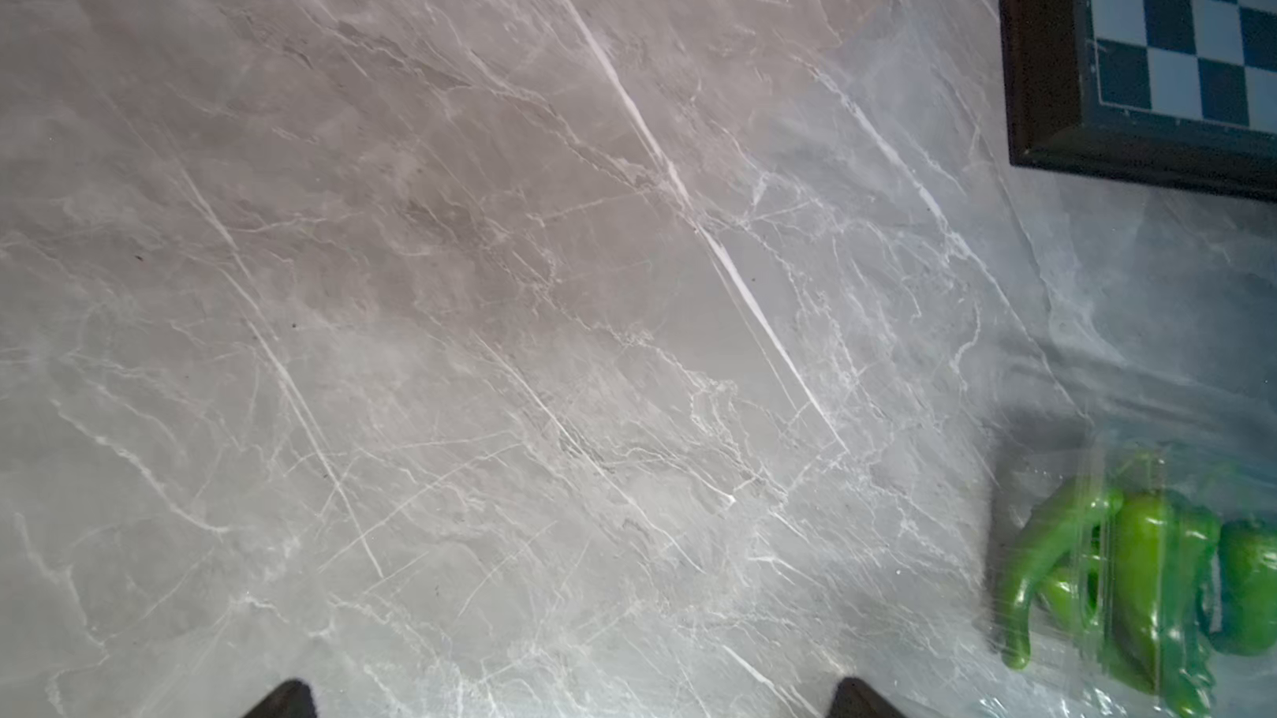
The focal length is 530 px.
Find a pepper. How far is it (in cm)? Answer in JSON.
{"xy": [1084, 500], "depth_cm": 25.0}
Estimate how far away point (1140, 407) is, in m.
0.318
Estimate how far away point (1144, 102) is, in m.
0.291
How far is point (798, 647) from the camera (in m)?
0.264
